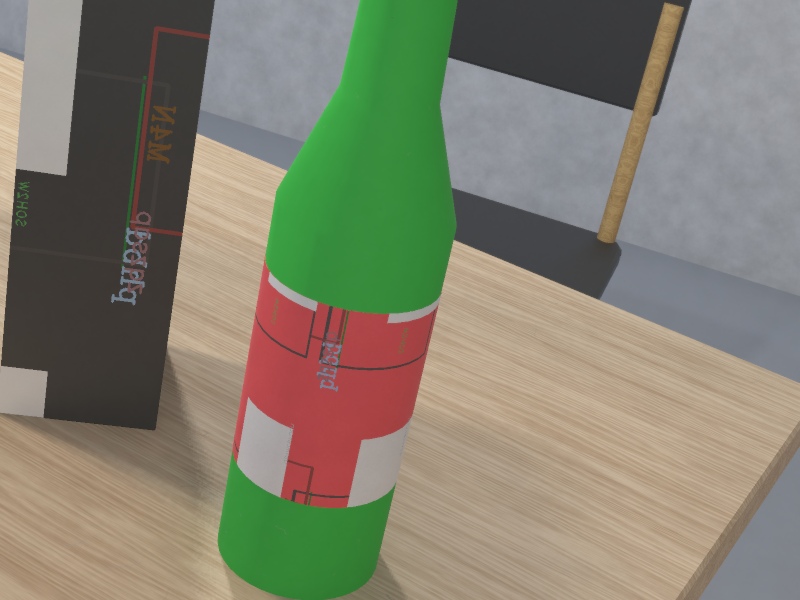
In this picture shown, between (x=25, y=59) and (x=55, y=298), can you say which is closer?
(x=25, y=59)

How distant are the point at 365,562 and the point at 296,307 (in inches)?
4.20

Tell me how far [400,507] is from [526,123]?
2.789m

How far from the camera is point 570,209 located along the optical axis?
10.777 ft

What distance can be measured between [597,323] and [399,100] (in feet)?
1.139

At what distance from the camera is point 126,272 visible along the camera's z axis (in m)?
0.501

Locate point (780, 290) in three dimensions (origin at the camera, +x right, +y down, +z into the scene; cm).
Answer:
(92.9, -2.3, 318.2)

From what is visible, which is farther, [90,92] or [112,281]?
[112,281]

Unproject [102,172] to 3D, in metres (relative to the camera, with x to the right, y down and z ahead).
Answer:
(-0.110, -0.047, 0.481)

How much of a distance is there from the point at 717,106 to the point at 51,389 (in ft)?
9.025

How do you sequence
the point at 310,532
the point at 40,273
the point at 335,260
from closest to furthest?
1. the point at 335,260
2. the point at 310,532
3. the point at 40,273

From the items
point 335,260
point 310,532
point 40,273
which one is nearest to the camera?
point 335,260

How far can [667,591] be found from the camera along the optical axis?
50.6cm

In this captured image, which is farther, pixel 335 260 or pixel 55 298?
pixel 55 298

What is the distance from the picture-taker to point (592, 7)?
1.845 metres

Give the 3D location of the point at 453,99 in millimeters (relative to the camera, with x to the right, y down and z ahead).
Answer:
(135, -505, 3281)

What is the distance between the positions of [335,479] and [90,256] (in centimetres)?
13.7

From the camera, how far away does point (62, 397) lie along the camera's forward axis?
52.2cm

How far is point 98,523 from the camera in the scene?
0.473 metres

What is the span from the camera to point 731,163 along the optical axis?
3113 mm

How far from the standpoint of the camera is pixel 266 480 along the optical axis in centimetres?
44.1

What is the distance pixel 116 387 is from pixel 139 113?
0.116 m

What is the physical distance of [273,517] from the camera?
17.53 inches
